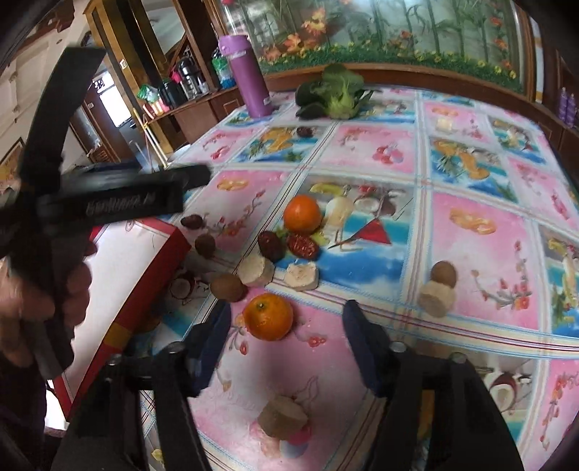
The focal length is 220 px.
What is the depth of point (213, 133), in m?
0.442
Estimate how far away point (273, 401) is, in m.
0.104
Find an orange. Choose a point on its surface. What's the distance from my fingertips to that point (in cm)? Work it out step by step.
Where the fingertips would meet: pixel (288, 306), depth ~ 12.9 cm
Orange: pixel (267, 317), depth ~ 13.5 cm
Ahead = object depth - fingertip depth = 13.5 - 12.9 = 0.6 cm
Right of the fingertips ~ -1.3 cm
Down from the fingertips ~ 0.9 cm
Total distance = sqrt(ahead**2 + right**2 + down**2) = sqrt(0.6**2 + (-1.3)**2 + 0.9**2) = 1.7 cm
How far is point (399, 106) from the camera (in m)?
0.333
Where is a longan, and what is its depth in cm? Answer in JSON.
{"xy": [444, 274], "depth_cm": 12.1}
